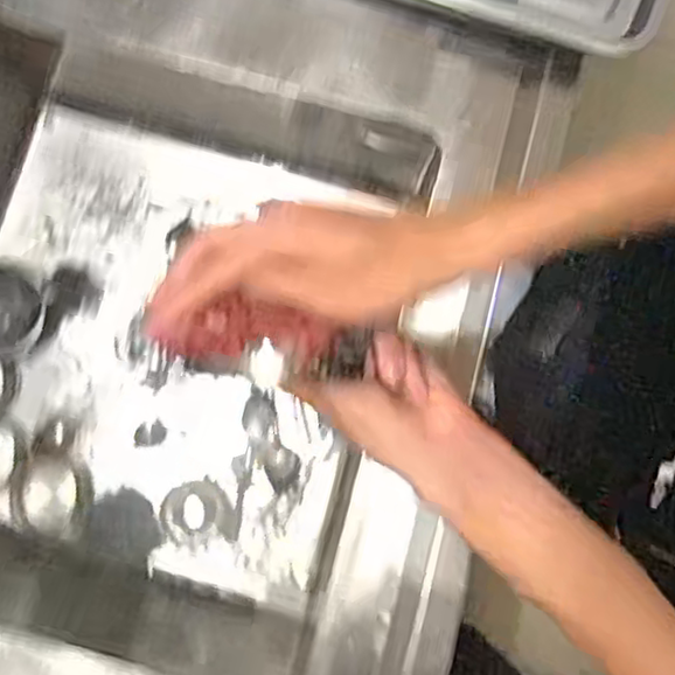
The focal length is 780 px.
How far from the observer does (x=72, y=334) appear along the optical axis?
94.9cm

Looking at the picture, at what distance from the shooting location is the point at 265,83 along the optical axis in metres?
0.695

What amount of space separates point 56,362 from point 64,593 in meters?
0.258

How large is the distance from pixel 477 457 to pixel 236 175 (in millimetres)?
637

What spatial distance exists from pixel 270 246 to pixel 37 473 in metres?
0.723

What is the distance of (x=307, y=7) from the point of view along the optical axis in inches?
27.95

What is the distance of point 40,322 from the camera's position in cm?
94.2

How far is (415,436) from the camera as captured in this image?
429mm

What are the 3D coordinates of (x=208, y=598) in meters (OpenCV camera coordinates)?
(-0.146, 0.288, 0.935)

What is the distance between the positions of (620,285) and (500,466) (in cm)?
20.0

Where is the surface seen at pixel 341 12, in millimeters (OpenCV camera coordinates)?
(4, -313, 708)

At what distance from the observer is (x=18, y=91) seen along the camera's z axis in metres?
0.958

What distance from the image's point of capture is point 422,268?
1.199 ft

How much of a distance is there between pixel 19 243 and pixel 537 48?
2.101ft

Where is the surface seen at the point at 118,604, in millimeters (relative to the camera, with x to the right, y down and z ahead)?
(-241, 286, 909)

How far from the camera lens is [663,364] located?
1.790 feet

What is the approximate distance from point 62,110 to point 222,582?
600mm

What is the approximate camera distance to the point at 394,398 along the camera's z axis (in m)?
0.438

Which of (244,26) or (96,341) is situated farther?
(96,341)
